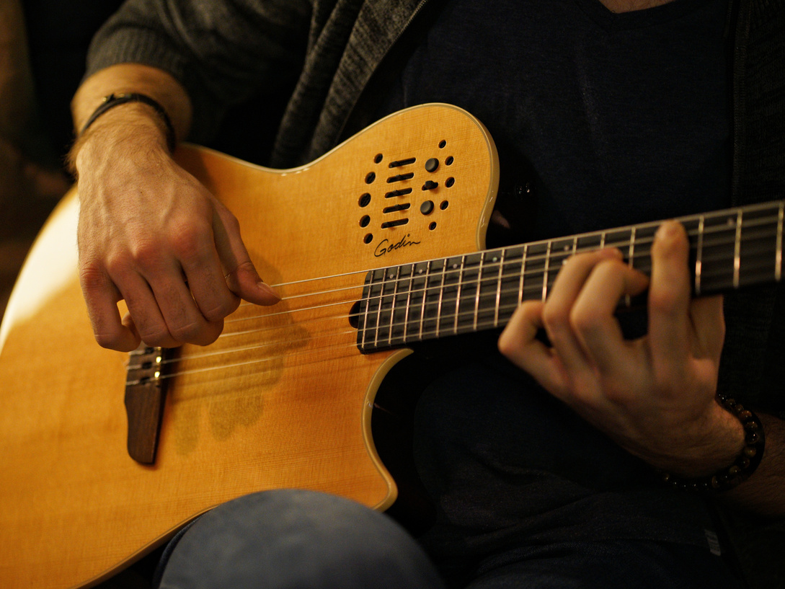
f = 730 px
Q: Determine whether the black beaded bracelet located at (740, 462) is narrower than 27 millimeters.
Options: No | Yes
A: No
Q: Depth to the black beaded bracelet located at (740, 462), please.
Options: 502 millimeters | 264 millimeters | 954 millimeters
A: 502 millimeters
